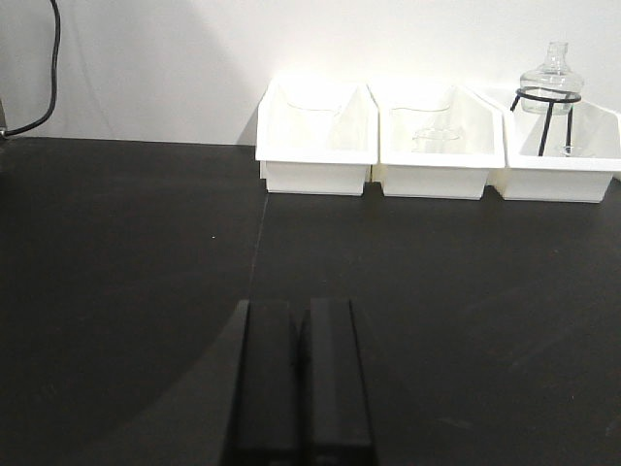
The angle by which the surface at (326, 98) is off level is 77 deg.
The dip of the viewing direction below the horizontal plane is 28 deg.
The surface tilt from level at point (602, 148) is 82 deg.
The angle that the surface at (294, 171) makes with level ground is 78 deg.
